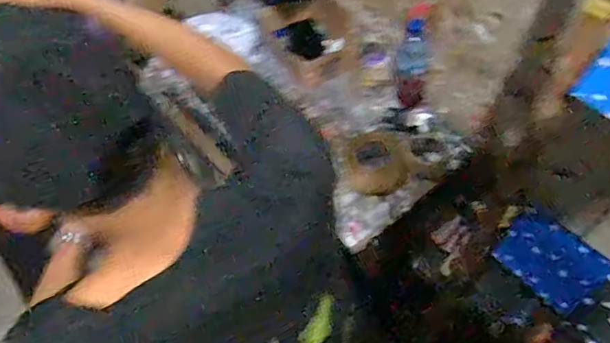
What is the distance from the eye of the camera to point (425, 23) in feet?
3.44

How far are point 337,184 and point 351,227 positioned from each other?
105 millimetres

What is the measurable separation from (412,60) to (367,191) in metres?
0.32

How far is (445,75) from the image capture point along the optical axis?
1094mm

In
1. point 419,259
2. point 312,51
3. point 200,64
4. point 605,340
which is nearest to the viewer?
point 605,340

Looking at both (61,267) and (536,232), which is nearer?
(536,232)

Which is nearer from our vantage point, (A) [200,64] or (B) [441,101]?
(A) [200,64]

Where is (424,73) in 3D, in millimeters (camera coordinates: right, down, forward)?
(269, -220, 1126)

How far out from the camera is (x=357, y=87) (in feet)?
4.24

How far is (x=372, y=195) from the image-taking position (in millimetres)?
1050

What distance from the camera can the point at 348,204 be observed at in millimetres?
1054

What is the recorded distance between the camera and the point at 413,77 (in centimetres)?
115.6

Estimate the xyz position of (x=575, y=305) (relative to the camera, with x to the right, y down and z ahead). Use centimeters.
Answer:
(39.1, 19.3, 71.3)

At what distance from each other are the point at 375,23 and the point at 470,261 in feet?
1.85

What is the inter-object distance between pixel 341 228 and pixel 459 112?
371 millimetres

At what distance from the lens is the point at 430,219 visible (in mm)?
1048

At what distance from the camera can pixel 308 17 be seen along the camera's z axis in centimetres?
127.6

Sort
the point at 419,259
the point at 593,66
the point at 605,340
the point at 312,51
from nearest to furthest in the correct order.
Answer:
the point at 593,66
the point at 605,340
the point at 419,259
the point at 312,51

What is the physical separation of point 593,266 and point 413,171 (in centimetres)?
42.1

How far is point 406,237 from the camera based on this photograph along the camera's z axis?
106.1 centimetres

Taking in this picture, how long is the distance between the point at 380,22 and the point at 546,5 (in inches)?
16.07

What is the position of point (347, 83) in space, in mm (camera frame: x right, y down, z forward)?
(112, -225, 1300)

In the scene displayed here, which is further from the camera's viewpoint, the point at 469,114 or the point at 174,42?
the point at 469,114
